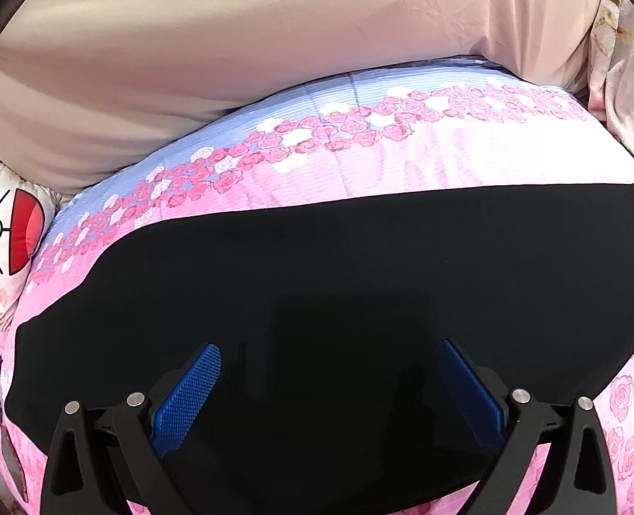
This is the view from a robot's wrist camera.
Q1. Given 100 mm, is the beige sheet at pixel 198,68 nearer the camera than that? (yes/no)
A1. No

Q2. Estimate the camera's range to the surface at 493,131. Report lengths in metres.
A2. 0.234

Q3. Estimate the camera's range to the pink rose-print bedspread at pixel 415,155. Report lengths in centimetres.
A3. 22.8

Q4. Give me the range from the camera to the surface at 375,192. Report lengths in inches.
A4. 8.3

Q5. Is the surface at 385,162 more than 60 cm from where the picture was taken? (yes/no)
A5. No

